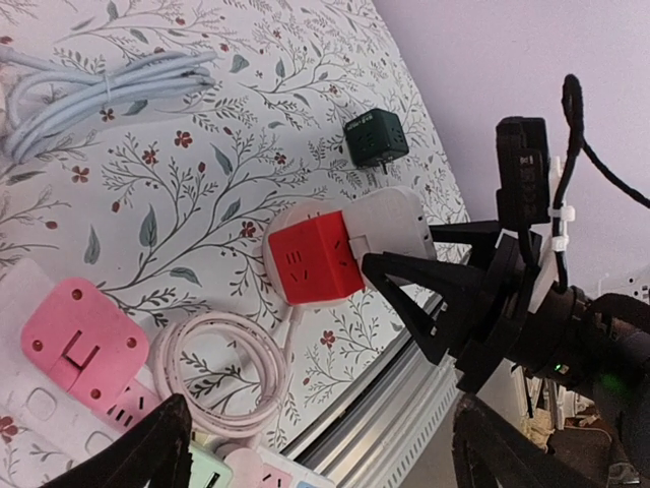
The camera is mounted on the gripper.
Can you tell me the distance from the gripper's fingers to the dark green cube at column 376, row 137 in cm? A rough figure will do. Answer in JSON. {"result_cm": 35}
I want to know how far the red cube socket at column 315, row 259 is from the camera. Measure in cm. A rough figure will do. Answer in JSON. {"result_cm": 24}
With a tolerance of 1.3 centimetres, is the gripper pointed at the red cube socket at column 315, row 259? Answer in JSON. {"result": false}
